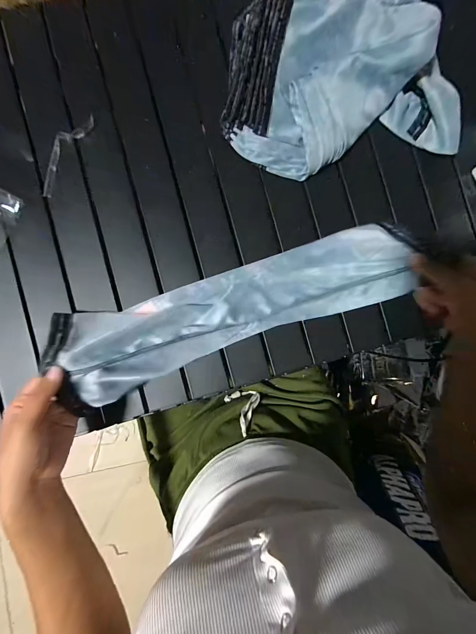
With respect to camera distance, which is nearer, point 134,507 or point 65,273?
point 65,273

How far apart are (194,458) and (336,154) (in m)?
0.478

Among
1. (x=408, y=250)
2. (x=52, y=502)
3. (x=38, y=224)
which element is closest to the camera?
(x=52, y=502)

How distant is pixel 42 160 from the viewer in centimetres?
36.0

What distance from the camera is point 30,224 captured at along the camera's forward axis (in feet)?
1.161

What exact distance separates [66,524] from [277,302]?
33.6 centimetres

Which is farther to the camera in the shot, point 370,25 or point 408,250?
point 370,25

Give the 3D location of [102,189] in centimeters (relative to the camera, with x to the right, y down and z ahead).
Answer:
(-18.5, -17.5, 36.3)

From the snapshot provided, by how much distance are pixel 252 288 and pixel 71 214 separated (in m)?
0.264

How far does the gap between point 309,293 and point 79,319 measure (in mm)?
288

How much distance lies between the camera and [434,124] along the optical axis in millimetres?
379

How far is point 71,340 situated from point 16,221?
191mm

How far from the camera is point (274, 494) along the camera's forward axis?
0.981 ft

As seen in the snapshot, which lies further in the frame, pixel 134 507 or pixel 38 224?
pixel 134 507

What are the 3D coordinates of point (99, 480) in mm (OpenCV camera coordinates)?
(-398, 470, 764)

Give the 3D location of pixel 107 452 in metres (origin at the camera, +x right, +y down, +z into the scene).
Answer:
(-0.384, 0.400, 0.784)

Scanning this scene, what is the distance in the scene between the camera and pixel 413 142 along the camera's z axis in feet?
1.281

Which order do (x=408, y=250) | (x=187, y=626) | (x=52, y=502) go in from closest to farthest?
1. (x=187, y=626)
2. (x=52, y=502)
3. (x=408, y=250)

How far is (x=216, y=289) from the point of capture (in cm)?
35.1

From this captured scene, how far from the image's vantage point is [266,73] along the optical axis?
343 mm

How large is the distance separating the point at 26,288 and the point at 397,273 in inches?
18.56

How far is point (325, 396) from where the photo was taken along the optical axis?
463mm

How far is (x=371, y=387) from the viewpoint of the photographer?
0.660m
